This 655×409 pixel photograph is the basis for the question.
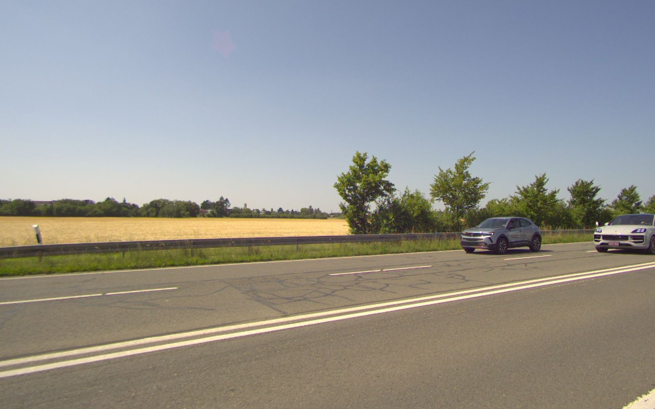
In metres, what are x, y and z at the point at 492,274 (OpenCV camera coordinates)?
(3.92, 1.60, 8.52)

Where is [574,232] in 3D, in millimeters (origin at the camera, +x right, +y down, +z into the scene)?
(17254, 1918, 24931)

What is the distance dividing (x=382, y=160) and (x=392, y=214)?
3.49m

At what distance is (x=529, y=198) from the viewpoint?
1283 inches

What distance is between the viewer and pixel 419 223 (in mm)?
21792

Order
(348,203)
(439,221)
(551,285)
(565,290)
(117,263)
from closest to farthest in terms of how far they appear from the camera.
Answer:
(565,290) → (551,285) → (117,263) → (348,203) → (439,221)

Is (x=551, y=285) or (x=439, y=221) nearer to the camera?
(x=551, y=285)

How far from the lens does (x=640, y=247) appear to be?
1533 centimetres

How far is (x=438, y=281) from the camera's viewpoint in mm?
7536

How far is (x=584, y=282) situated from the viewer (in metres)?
7.57

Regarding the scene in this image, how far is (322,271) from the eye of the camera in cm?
928

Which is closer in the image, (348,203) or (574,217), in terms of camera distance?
(348,203)

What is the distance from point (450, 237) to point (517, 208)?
640 inches

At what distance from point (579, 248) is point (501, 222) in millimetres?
3302

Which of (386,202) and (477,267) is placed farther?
(386,202)

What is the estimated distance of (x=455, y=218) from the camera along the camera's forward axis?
88.3ft

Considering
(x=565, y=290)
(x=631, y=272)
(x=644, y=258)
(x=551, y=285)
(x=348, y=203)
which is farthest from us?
(x=348, y=203)

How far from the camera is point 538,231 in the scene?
16238 millimetres

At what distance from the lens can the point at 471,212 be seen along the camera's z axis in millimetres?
28710

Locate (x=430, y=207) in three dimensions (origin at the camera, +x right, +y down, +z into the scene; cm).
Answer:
(769, 24, 2686)

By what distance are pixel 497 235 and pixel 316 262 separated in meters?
8.41

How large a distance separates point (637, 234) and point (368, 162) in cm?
1353

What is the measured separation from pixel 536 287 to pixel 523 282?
0.41 m
